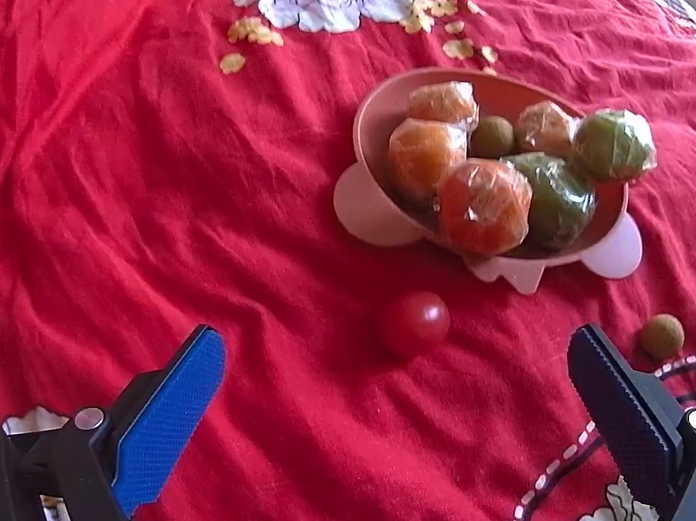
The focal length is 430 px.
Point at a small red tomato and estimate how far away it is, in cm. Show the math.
Pixel: (416, 318)
Endpoints: (384, 341), (447, 306)
Size in pixels = √((447 − 384)² + (341 − 306)²) = 72 px
Physical size ≈ 2.9 cm
Depth = focal length × physical size ÷ size in pixels = 430 × 2.9 ÷ 72 = 17.3 cm
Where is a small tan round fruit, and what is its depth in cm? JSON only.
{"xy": [660, 337], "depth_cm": 17.6}
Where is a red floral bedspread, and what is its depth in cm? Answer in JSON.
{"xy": [117, 118], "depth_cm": 21.2}
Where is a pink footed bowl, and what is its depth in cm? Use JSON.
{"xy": [374, 118], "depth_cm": 22.7}
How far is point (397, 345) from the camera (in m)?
0.160
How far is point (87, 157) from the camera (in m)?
0.194
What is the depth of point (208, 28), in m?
0.270
